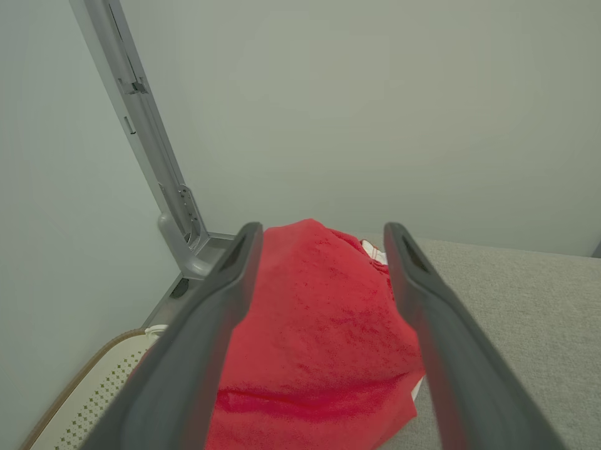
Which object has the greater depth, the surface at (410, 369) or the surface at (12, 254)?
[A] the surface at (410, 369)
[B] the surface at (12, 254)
B
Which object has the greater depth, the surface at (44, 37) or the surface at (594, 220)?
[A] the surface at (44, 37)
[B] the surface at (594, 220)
B
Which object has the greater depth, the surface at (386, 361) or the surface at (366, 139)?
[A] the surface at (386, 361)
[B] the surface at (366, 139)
B
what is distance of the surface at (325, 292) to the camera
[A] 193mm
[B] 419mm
A
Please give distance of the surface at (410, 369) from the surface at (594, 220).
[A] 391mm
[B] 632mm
B
